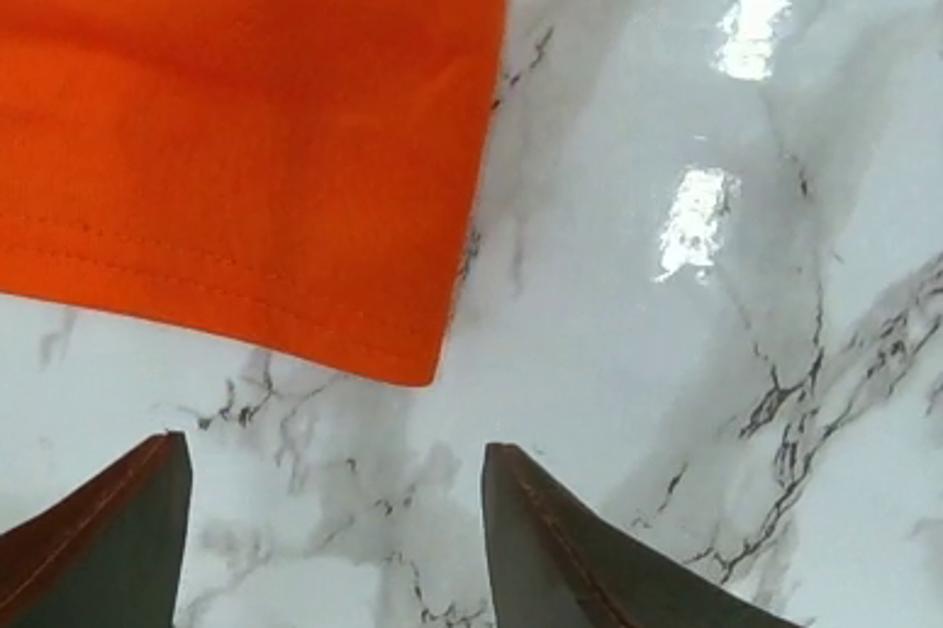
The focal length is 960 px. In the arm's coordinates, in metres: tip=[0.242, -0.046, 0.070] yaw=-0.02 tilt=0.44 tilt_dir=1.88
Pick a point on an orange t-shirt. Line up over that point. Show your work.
Orange t-shirt: at (123, 30)
Spot straight below the gripper: (379, 322)
Error right in the picture ≈ -0.045 m
Error up in the picture ≈ 0.058 m
Picture right, in the arm's axes = (cos(yaw), sin(yaw)) = (cos(-0.02), sin(-0.02)) = (1.000, -0.020)
Picture up, in the arm's axes = (-sin(yaw), cos(yaw)) = (0.020, 1.000)
Move = error right × picture right + error up × picture up = -0.045 × (1.000, -0.020) + 0.058 × (0.020, 1.000) = (-0.044, 0.059) m
Goal = tip + move = (0.242, -0.046) + (-0.044, 0.059) = (0.198, 0.013) m
Distance to move = √((-0.044)² + 0.059²) = 0.074 m
Lined up already (within 0.02 m)? 0.074 ≥ 0.02, so no
